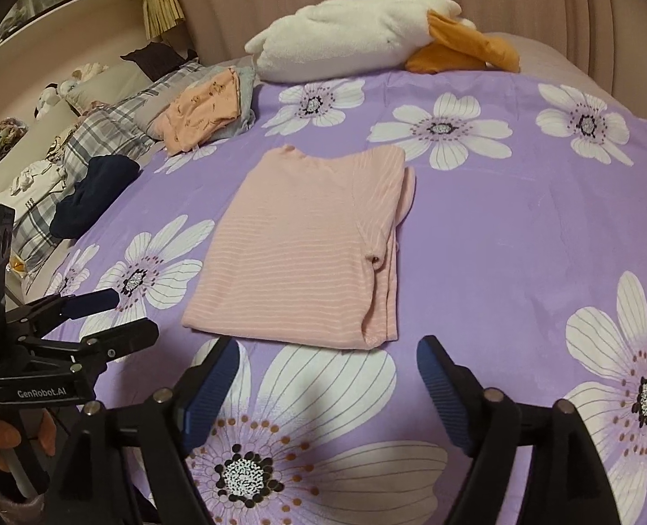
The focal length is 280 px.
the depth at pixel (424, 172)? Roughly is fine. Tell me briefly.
In this image, the depth of pixel (424, 172) is roughly 0.31 m.

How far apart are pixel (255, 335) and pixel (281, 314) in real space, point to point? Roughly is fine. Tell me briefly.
Pixel (255, 335) and pixel (281, 314) sit about 0.03 m from each other.

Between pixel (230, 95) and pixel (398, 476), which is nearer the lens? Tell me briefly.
Of pixel (398, 476) and pixel (230, 95), nearest the camera position is pixel (398, 476).

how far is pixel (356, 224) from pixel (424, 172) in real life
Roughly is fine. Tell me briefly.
From pixel (424, 172) to pixel (356, 224) it is 0.14 m.

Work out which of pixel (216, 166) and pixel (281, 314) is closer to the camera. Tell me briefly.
Comparing pixel (216, 166) and pixel (281, 314), the smaller distance from the camera belongs to pixel (281, 314).

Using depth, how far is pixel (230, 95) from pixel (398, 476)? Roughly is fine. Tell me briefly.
The 3D distance between pixel (230, 95) and pixel (398, 476) comes to 0.76 m.

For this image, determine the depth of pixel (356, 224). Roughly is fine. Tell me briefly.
Pixel (356, 224) is at a depth of 0.24 m.

